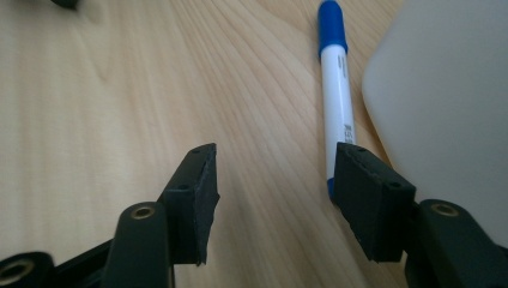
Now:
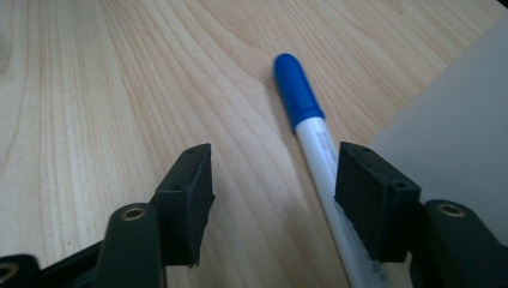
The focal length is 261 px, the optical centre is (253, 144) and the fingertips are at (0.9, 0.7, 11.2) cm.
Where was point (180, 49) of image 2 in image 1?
[227, 9]
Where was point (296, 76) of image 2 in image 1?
[332, 15]
